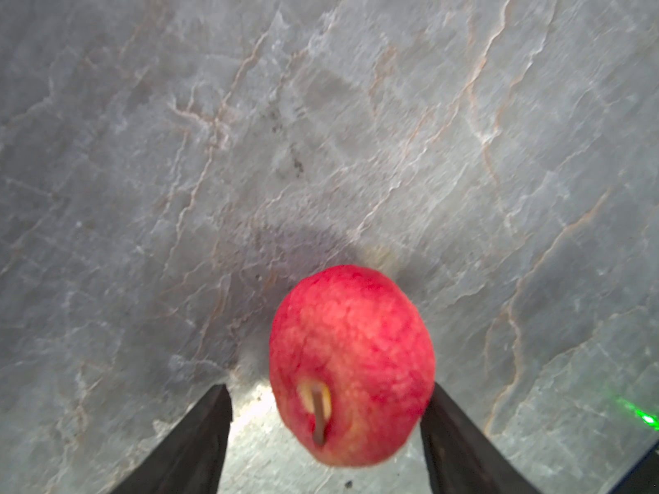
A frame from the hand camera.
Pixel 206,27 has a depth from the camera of 3.7 inches.
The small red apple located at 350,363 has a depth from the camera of 2.8 inches.
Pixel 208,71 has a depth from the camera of 3.8 inches.
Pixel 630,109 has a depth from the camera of 5.7 inches.
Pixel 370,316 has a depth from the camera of 3.0 inches.
